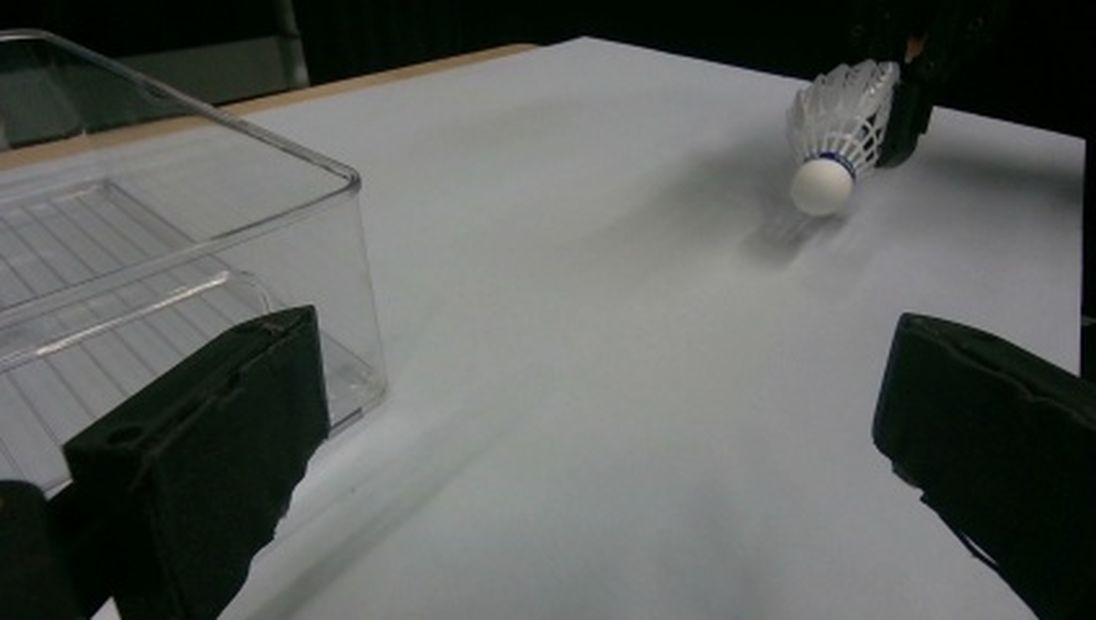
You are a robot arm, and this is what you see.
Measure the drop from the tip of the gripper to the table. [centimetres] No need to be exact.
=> 7
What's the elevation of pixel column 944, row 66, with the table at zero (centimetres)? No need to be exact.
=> 9
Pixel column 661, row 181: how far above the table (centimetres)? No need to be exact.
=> 0
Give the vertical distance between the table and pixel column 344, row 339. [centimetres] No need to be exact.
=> 3
